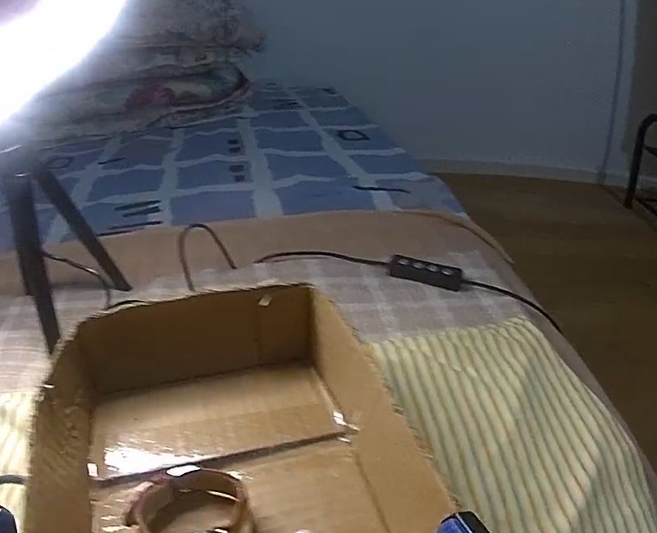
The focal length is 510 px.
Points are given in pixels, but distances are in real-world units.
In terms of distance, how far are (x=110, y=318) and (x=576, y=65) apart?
193.9cm

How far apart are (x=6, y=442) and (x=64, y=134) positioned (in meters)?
0.937

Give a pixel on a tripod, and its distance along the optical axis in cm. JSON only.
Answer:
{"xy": [38, 251], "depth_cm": 35.5}

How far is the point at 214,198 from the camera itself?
685 millimetres

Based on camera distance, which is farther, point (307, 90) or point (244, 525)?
point (307, 90)

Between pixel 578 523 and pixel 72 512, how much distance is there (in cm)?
27.8

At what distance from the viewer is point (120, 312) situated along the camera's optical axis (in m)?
0.298

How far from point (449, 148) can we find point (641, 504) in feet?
5.420

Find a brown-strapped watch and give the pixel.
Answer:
(198, 519)

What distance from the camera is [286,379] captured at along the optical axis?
1.089 feet

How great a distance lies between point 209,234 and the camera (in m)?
0.545

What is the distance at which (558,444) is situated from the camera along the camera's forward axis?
0.943ft

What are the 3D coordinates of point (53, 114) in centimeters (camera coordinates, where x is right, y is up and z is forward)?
(-59.1, 37.1, 98.7)

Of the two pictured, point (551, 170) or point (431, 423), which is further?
point (551, 170)

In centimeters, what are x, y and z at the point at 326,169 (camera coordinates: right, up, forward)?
(0.1, 15.5, 80.3)

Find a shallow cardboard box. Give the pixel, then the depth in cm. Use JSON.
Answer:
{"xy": [414, 447], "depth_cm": 21.9}

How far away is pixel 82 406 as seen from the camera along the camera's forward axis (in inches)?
11.08

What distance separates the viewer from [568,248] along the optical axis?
1355 millimetres

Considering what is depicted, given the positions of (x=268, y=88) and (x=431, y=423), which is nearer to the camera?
(x=431, y=423)

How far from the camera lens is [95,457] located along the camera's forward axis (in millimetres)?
262
